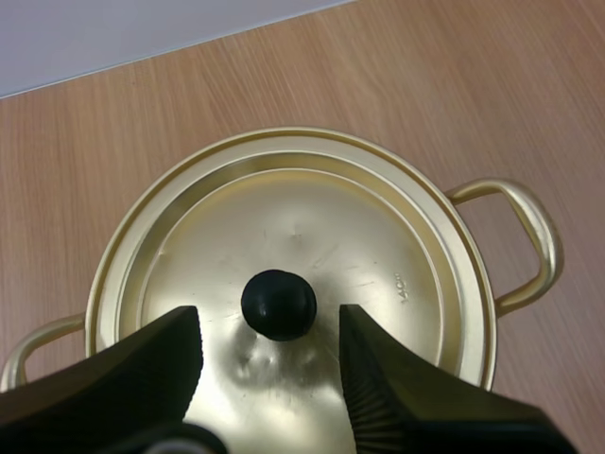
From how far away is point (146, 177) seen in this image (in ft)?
0.820

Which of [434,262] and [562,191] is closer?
[434,262]

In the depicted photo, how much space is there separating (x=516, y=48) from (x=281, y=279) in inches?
9.79

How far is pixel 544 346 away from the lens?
0.208 metres

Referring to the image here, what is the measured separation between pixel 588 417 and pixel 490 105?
7.66 inches

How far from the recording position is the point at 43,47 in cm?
25.6

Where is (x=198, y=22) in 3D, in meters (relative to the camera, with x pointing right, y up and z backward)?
(-0.078, 0.145, -0.259)

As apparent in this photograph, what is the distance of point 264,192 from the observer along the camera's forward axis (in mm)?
174

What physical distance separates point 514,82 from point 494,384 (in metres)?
0.197

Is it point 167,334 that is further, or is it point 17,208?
point 17,208

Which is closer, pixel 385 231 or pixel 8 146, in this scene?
pixel 385 231

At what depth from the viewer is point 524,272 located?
0.218 metres

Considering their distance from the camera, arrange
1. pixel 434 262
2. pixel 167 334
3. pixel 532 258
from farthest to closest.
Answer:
pixel 532 258 > pixel 434 262 > pixel 167 334

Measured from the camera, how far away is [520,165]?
9.29 inches

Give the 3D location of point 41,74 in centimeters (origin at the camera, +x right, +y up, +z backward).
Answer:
(-19.6, 11.1, -26.6)

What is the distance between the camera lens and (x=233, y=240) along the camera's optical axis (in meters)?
0.169

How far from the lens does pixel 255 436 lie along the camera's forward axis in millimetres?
144

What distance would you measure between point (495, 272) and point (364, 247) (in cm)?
10.7

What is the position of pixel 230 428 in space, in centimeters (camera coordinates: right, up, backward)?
(-3.2, -8.1, -14.6)

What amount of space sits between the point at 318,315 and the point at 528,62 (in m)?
0.237

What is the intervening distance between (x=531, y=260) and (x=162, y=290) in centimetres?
20.8

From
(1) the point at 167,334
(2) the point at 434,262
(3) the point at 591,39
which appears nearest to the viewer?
(1) the point at 167,334

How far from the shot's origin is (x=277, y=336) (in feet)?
0.421
